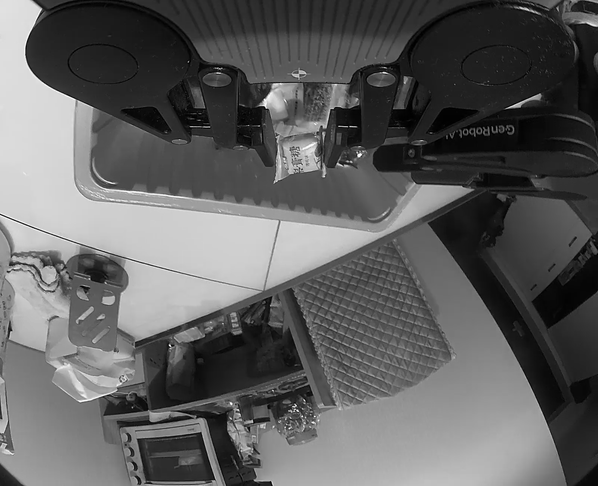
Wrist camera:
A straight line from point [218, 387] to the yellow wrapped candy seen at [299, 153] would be one hundred twenty-six centimetres long.
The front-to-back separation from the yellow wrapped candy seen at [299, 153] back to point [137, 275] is sixteen centimetres.
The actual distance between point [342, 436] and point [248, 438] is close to thirty-seven centimetres.
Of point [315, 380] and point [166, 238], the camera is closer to point [166, 238].
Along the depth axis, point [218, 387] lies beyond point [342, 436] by twenty-two centimetres.
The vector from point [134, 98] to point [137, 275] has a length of thirty-one centimetres.
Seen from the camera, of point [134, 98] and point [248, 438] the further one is point [248, 438].
